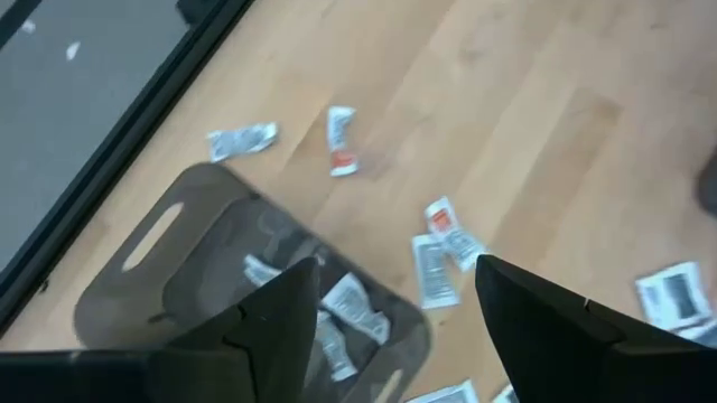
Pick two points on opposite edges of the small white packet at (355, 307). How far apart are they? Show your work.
Real size ~ 6.2 cm
Opposite edges: (334, 286), (387, 339)
Apparent size = sqrt((387 - 334)**2 + (339 - 286)**2) = 75 px
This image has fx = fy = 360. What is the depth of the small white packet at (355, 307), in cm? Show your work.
Depth = focal length * real size / apparent size = 360 * 6.2 / 75 = 29.8 cm
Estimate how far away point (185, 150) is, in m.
0.314
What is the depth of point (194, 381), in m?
0.044
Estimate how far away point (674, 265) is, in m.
0.315
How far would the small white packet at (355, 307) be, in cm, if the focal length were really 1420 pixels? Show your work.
Depth = focal length * real size / apparent size = 1420 * 6.2 / 75 = 117.4 cm
